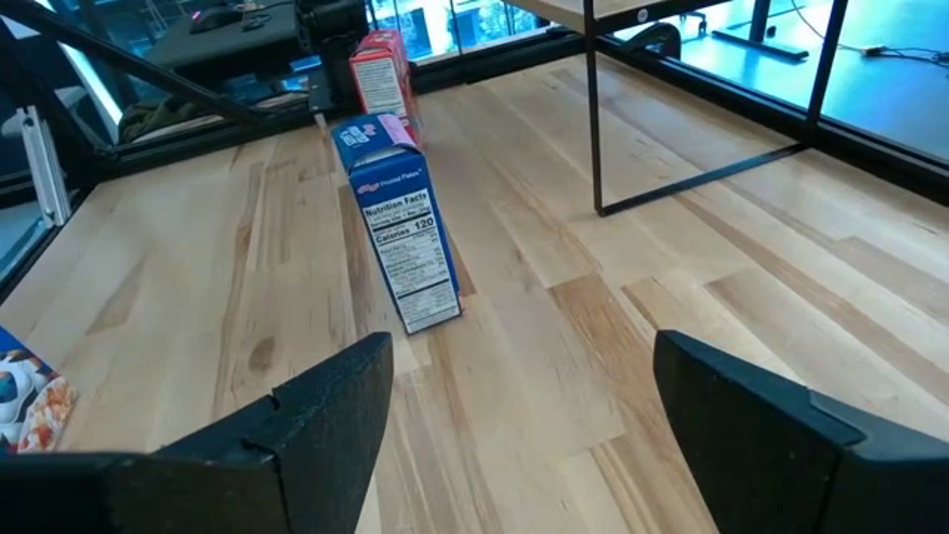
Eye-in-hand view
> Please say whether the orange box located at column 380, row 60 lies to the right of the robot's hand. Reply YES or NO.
NO
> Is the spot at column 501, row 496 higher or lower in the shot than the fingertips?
lower
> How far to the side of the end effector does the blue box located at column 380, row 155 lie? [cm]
left by 6.5
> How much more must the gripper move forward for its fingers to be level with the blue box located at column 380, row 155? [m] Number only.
0.157
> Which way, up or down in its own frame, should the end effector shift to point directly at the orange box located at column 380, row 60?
up
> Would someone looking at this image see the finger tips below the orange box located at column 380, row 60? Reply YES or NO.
YES
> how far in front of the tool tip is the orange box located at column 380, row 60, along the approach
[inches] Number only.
14.8
